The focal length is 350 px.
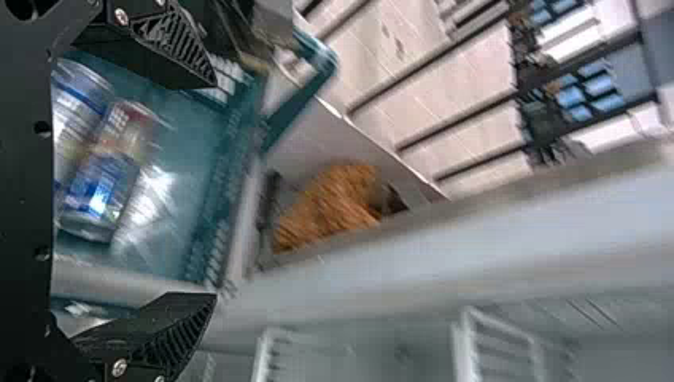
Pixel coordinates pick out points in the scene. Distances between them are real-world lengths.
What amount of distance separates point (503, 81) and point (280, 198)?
2.756m

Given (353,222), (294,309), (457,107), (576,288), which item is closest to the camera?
(576,288)

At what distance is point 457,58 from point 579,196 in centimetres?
251.0

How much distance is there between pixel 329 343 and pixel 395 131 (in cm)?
104.8

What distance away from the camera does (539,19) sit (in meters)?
4.382

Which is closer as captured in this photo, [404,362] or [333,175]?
[404,362]

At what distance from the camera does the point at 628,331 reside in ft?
1.232

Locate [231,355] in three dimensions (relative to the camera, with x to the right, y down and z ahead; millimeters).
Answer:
(-283, 423, 873)

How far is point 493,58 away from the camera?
3314mm

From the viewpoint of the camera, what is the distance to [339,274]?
330mm

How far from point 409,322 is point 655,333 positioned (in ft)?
0.863

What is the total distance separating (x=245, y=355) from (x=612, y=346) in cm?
78.7

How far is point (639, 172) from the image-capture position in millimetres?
197

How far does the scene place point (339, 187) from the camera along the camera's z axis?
1.244m

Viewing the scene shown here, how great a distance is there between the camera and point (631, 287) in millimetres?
242

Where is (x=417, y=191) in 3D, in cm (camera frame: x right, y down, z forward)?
(27.6, 0.9, 127.4)

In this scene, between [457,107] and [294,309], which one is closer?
[294,309]

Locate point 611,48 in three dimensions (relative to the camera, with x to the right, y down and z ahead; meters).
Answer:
(0.800, -0.420, 1.019)

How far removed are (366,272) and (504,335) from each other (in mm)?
160

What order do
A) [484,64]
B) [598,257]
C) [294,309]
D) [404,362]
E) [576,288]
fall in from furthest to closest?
[484,64]
[404,362]
[294,309]
[576,288]
[598,257]

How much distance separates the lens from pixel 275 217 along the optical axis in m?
1.426

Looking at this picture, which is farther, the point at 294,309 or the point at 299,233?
the point at 299,233

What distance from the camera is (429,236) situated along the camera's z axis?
27.9cm
